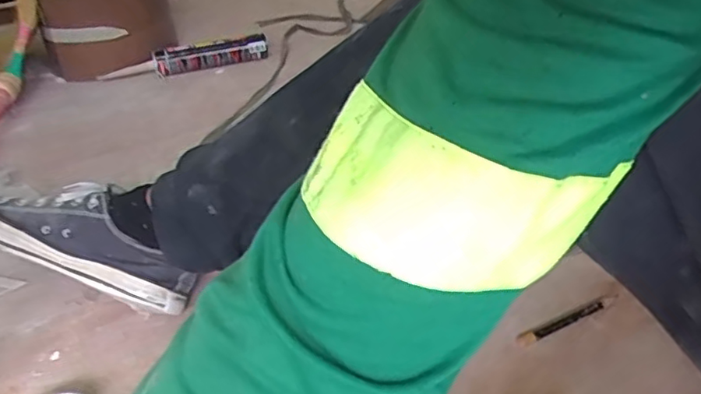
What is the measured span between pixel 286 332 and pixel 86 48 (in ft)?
3.237

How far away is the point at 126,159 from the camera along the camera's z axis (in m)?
0.891

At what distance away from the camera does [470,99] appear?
185 millimetres

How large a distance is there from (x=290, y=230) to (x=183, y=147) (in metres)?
0.750

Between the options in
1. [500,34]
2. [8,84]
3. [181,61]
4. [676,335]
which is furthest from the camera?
[181,61]

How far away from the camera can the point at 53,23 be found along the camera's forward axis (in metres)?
1.055

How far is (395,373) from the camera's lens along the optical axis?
221 mm

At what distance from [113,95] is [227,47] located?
0.229m

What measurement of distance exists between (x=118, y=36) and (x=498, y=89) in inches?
40.94

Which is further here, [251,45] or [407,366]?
[251,45]

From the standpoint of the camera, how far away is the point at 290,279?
0.724ft

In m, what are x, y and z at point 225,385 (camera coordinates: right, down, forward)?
(-0.047, 0.071, 0.225)

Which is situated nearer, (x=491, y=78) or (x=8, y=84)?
(x=491, y=78)

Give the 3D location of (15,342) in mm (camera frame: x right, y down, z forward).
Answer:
(-330, 143, 592)

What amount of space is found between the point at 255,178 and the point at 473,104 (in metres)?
0.369

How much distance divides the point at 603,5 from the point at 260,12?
1.296 metres

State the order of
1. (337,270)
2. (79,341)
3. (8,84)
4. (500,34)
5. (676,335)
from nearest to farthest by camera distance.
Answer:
(500,34)
(337,270)
(676,335)
(79,341)
(8,84)

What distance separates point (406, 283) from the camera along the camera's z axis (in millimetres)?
202

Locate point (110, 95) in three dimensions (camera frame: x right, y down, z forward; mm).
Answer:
(-409, -174, 1028)

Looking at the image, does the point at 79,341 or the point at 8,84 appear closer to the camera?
the point at 79,341

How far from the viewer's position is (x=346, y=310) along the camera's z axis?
0.211 meters

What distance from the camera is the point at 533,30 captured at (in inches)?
6.91

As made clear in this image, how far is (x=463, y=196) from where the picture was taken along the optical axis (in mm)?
191
